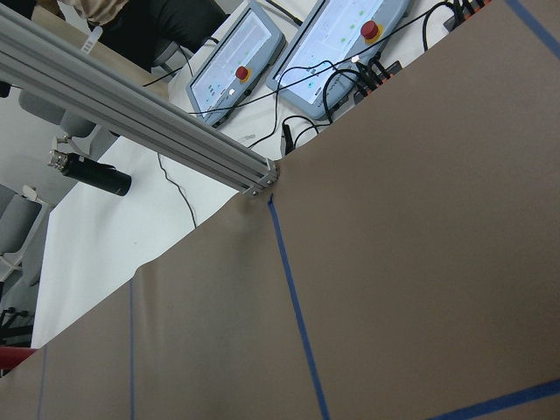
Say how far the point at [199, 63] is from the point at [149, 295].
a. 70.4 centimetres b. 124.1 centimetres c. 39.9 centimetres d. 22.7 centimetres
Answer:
a
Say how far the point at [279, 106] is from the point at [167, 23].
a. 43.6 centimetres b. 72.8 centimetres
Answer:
b
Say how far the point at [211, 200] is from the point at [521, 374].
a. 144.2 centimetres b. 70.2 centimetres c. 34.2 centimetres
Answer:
b
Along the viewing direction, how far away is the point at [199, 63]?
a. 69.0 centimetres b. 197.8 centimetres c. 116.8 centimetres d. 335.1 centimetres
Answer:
c
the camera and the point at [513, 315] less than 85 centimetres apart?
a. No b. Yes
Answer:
b
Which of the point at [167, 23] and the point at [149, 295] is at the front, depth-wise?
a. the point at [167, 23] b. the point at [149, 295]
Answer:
b
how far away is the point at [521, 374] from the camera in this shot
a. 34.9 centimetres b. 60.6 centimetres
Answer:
a
